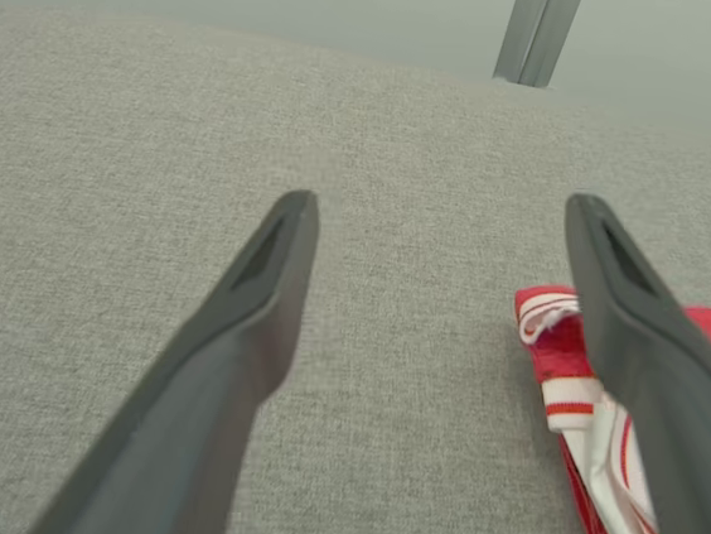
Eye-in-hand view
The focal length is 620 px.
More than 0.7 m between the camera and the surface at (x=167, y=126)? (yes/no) no
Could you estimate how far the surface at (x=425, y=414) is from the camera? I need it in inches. 8.6 in
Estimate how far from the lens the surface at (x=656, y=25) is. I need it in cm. 67.9 cm
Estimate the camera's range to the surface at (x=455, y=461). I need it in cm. 20.9 cm
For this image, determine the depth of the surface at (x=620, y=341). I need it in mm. 78 mm
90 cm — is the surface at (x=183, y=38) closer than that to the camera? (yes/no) yes
